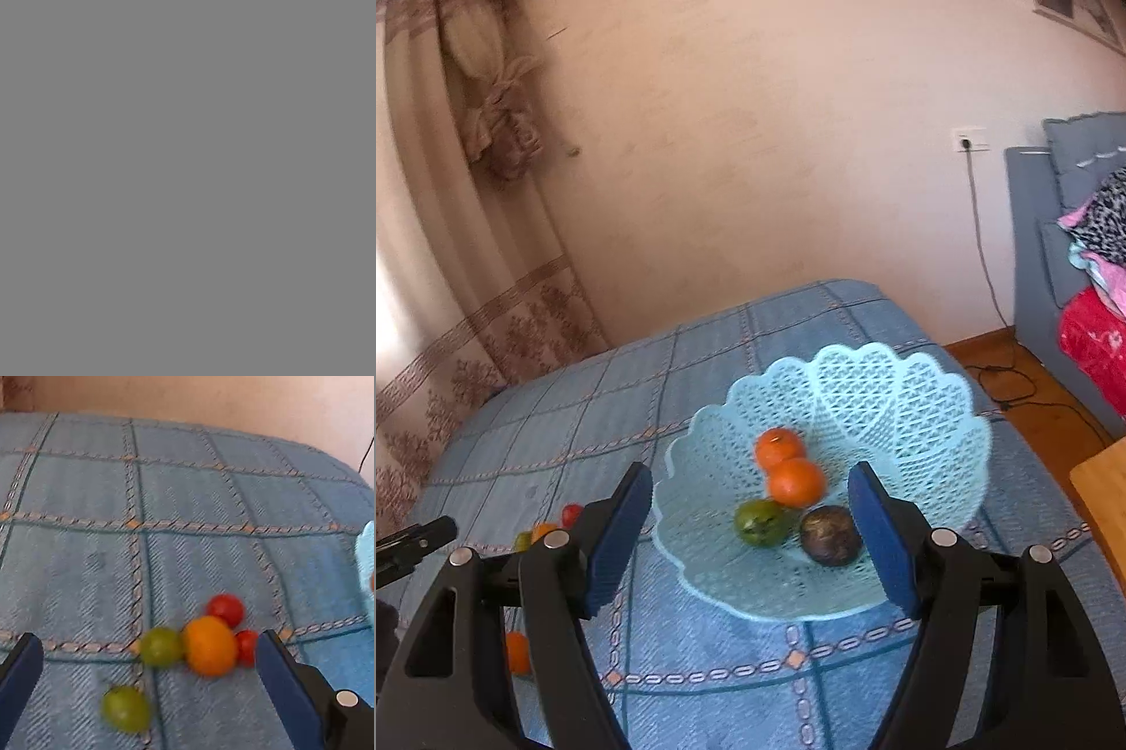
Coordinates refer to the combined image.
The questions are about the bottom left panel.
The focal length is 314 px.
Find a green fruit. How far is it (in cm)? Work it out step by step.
Pixel: (161, 648)
Endpoints: (138, 647), (182, 647)
Size in pixels = 182 - 138 = 44 px
Physical size ≈ 2.9 cm
Distance from the camera = focal length · physical size / size in pixels = 314 · 2.9 / 44 = 20.7 cm
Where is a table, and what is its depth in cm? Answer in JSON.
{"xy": [49, 546], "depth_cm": 26.5}
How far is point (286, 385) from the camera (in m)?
1.01
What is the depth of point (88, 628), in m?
0.22
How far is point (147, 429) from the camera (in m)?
0.48
